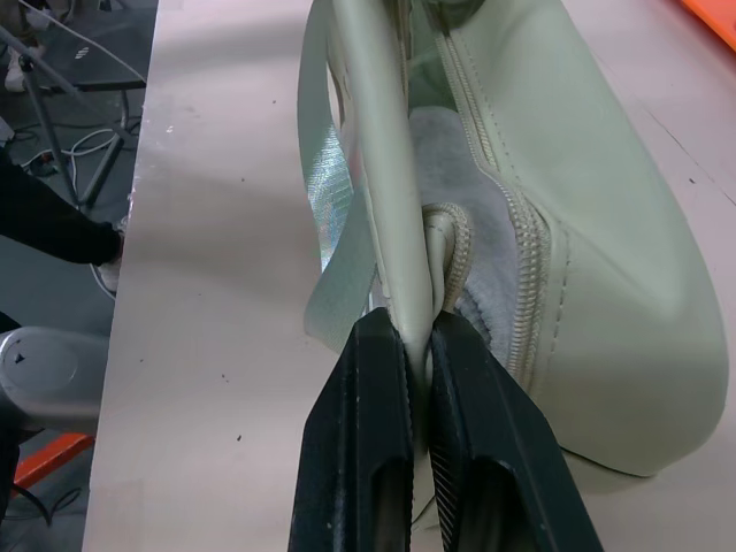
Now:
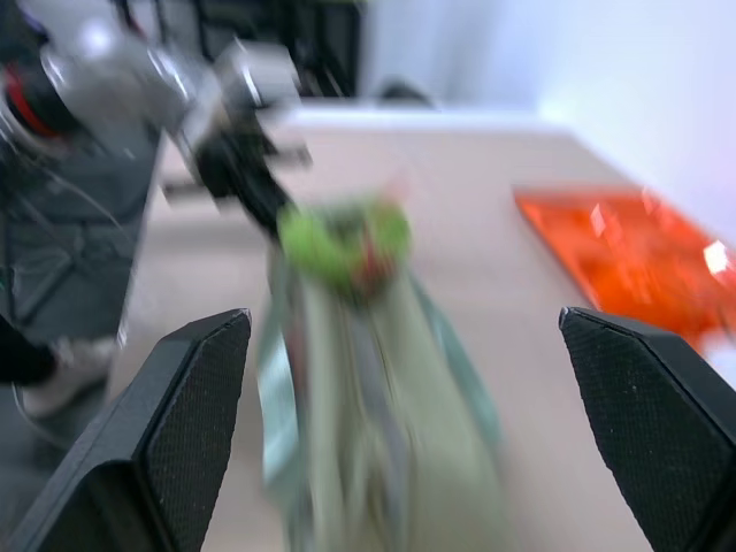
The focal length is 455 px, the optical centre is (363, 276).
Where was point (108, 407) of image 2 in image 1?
on the gripper
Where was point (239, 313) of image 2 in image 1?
on the gripper
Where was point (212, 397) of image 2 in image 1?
on the gripper
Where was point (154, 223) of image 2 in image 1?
[162, 45]
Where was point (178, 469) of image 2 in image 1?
on the gripper
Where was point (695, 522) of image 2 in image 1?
on the gripper
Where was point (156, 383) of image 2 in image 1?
on the gripper
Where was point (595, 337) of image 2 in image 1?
on the gripper
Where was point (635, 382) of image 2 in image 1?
on the gripper
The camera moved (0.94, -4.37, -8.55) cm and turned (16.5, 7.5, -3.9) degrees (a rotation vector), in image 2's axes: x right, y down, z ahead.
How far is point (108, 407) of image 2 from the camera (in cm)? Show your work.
In image 1: it moves with the camera, so can't triangulate
Depth ≈ 6.3 cm
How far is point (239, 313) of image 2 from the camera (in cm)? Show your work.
In image 1: it moves with the camera, so can't triangulate
Depth ≈ 9.9 cm
